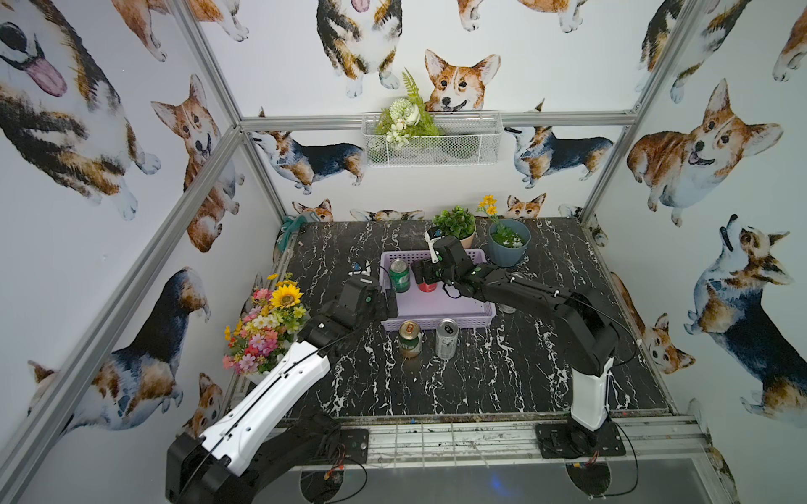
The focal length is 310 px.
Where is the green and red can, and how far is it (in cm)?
(409, 337), 82.4 cm
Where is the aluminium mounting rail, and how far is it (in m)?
(394, 444), 0.764 m
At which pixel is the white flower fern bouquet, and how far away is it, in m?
(405, 118), 0.796 m
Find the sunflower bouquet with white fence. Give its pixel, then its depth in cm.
(274, 319), 77.9 cm
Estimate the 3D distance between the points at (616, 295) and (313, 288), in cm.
103.4
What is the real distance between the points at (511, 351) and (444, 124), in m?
0.692
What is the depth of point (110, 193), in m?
0.553
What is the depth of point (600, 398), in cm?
59.0
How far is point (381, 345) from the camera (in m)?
0.920
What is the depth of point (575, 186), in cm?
116.4
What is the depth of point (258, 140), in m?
1.000
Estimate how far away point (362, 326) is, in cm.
60.2
